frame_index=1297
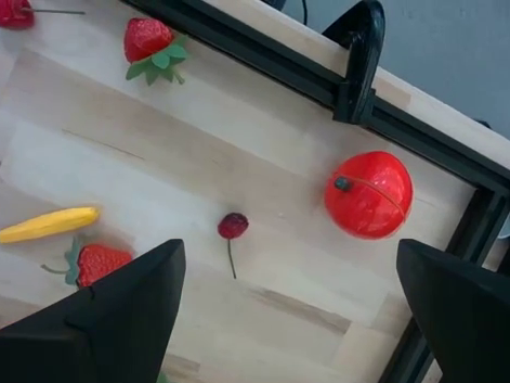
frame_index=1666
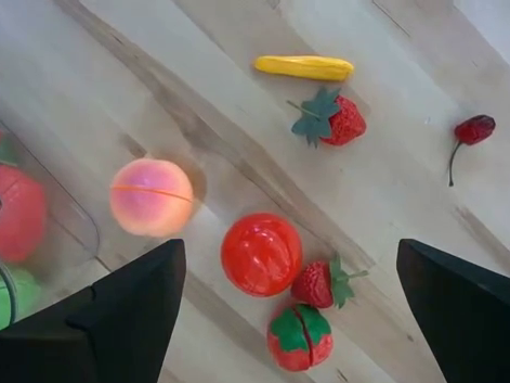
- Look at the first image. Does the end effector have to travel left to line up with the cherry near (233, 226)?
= Yes
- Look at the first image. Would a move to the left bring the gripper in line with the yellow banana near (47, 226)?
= Yes
